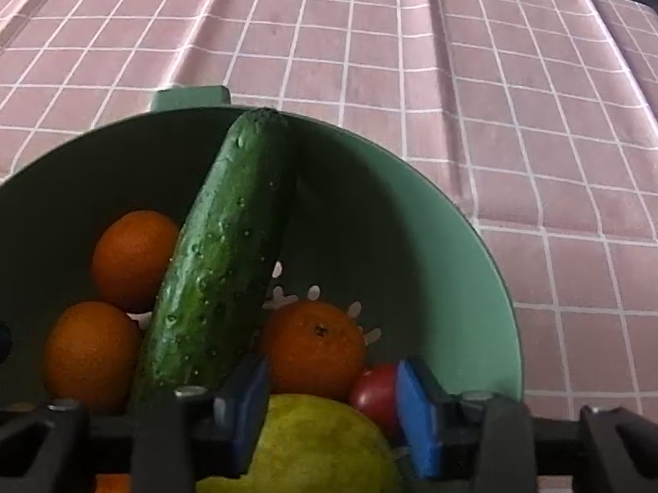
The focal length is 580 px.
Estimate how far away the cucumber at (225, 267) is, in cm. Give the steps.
Real size ≈ 3.6 cm
Endpoints: (174, 252), (270, 280)
Size in the image = √((270 − 174)² + (280 − 252)²) = 100 px
Distance from the camera = focal length × real size ÷ size in the image = 580 × 3.6 ÷ 100 = 20.9 cm
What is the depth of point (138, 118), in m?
0.214
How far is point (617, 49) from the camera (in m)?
0.437
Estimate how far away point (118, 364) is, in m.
0.196
